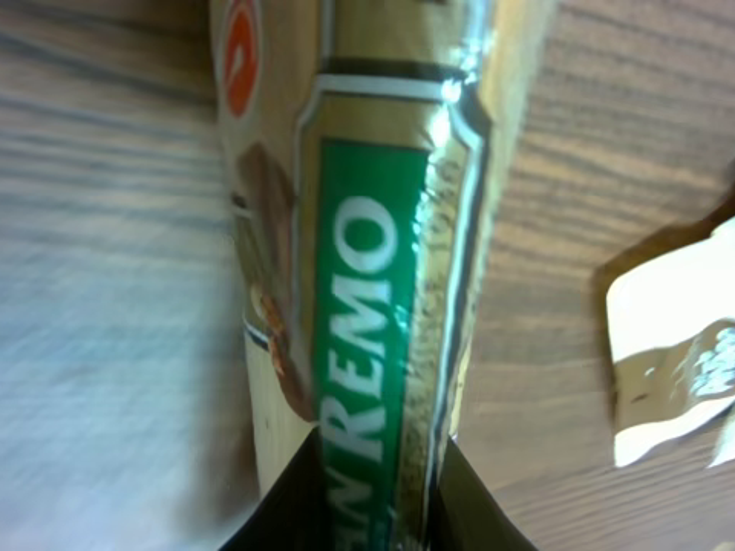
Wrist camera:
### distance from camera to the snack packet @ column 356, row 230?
5.7 centimeters

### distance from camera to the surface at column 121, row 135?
11.3 centimeters

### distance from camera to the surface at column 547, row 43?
14.3 centimeters

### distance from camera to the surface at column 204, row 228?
13.0 centimeters

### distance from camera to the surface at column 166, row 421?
15.3 centimeters

